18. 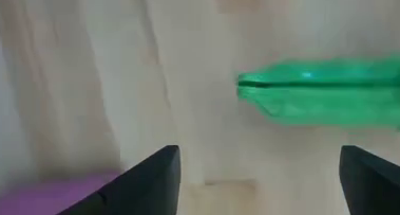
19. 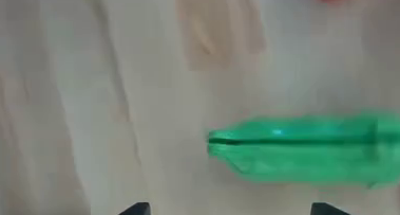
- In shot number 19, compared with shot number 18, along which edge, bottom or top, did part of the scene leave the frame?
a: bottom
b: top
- a
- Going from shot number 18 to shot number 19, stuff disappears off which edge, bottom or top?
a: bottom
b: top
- a
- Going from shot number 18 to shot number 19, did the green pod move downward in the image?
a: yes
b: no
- a
